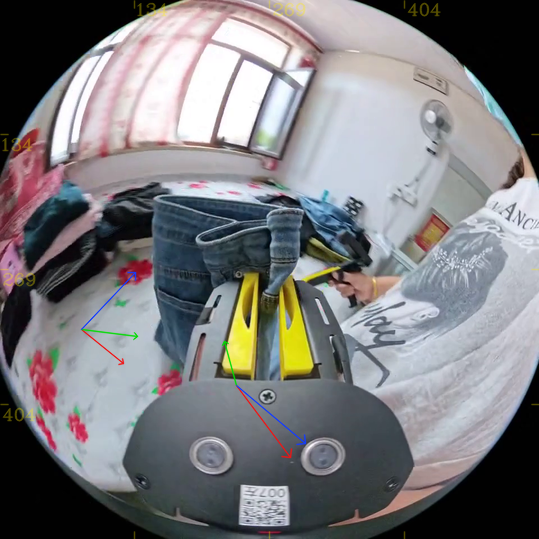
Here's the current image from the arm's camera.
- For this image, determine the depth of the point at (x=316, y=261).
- About 72.0 centimetres
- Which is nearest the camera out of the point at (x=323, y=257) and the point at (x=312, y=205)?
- The point at (x=323, y=257)
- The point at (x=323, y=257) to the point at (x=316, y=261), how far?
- About 3.8 centimetres
